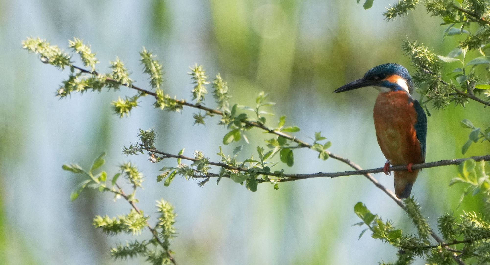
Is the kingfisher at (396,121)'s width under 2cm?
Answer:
no
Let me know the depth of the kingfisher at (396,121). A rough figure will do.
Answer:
Its depth is about 19in.
